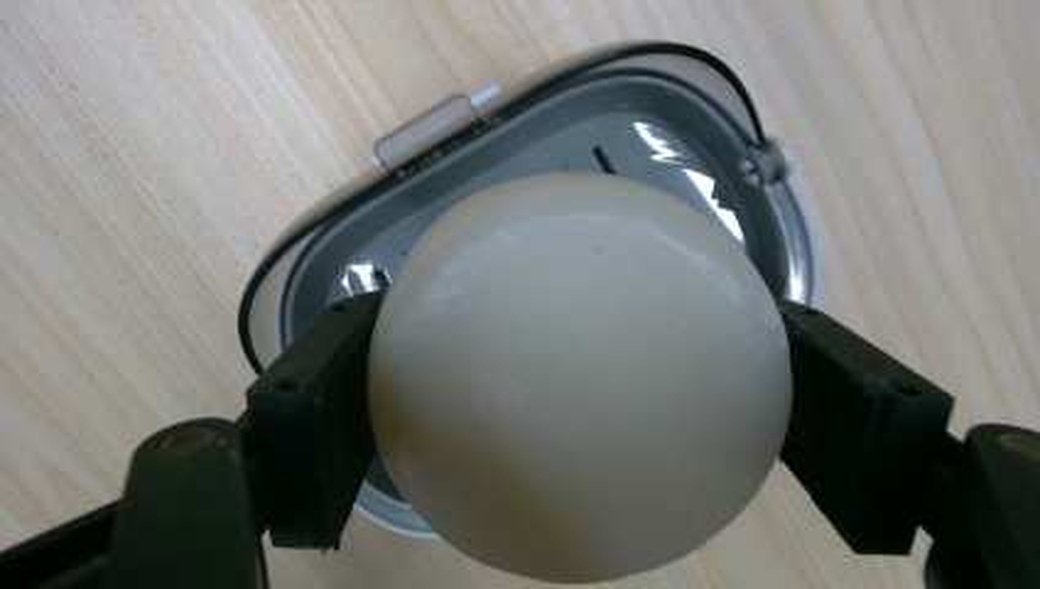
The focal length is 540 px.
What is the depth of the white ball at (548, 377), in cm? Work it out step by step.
Real size ≈ 6.2 cm
Edges: (371, 377), (788, 377)
Size in the image = 788 − 371 = 417 px
Distance = focal length × real size ÷ size in the image = 540 × 6.2 ÷ 417 = 8.0 cm
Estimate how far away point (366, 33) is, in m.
0.151
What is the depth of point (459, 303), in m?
0.073
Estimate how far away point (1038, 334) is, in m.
0.183
